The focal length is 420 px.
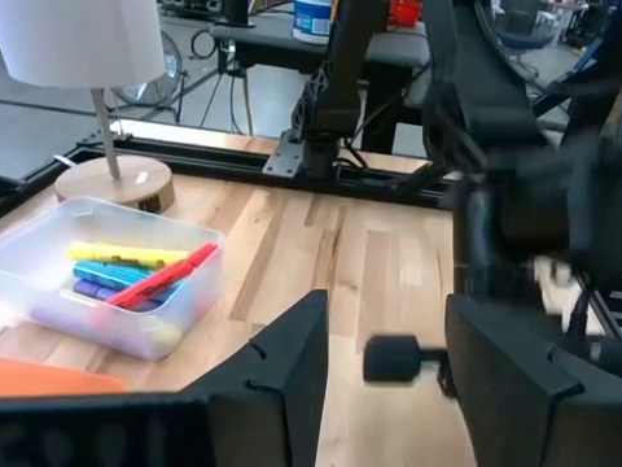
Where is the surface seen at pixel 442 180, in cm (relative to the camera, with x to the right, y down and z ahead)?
(21.1, -8.4, 65.6)

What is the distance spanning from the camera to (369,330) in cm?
42.3

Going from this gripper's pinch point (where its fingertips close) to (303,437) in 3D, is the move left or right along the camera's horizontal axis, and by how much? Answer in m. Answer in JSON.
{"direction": "left", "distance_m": 0.022}

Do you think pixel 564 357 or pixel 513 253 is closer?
pixel 564 357

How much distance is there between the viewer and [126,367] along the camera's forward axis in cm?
37.4

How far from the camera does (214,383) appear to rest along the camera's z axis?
6.3cm

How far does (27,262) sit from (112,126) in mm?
395

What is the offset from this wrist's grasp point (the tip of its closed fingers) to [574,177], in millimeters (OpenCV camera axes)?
(121, -51, 105)

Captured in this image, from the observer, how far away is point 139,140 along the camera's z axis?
2.371ft

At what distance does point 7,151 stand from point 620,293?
2930 mm

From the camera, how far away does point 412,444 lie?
12.73 inches

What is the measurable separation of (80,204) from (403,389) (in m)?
0.390

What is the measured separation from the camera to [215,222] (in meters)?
0.569

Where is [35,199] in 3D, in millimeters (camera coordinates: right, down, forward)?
(-360, -45, 587)

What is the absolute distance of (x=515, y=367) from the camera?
6.6 cm

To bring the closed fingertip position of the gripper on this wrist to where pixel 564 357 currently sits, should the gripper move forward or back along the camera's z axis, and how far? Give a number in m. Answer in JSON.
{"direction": "back", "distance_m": 0.041}

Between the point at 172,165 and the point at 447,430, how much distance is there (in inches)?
21.27

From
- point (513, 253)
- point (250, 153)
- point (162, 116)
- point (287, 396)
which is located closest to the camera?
point (287, 396)

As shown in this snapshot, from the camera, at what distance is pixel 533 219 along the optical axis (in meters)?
0.235

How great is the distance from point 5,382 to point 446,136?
347 mm

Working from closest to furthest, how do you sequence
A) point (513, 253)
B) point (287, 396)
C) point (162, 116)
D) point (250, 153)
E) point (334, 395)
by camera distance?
point (287, 396)
point (513, 253)
point (334, 395)
point (250, 153)
point (162, 116)

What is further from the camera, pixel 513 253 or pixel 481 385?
pixel 513 253

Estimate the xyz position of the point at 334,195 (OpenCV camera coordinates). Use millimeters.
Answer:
(39, -59, 652)

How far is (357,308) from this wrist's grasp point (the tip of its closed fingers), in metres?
0.348

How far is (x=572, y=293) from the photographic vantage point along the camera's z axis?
18.53 inches

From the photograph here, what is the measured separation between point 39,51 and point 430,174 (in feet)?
1.623

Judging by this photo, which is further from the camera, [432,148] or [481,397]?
[432,148]
